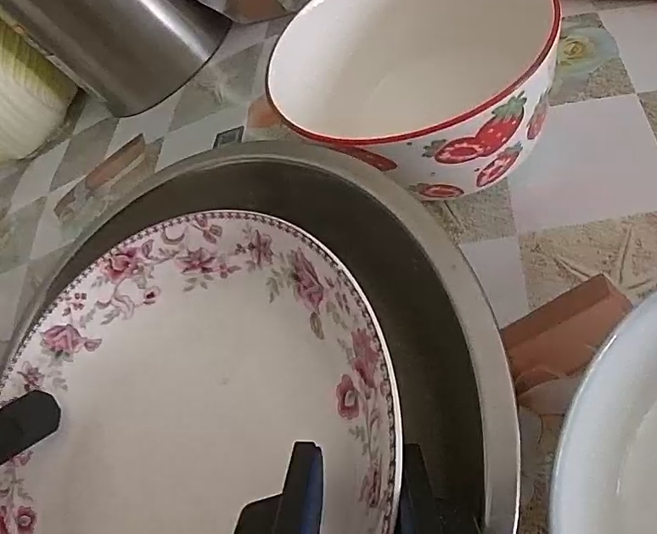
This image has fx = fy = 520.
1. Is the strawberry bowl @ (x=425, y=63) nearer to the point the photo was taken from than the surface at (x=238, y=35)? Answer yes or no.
Yes.
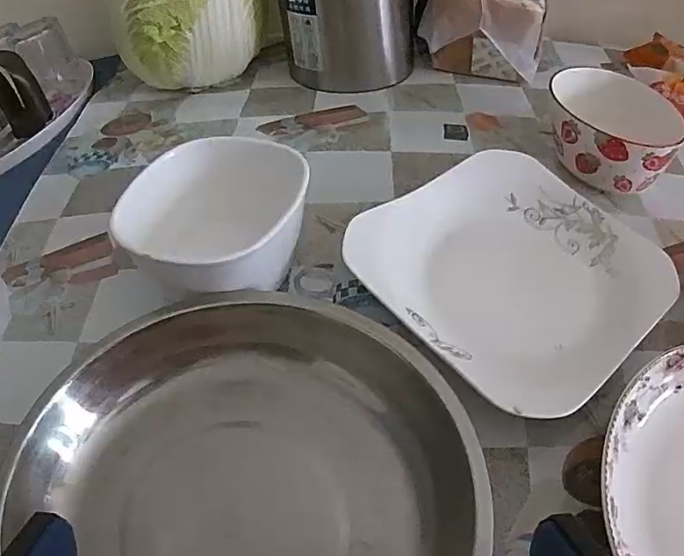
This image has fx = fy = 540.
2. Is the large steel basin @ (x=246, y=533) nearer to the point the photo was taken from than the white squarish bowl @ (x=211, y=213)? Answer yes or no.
Yes.
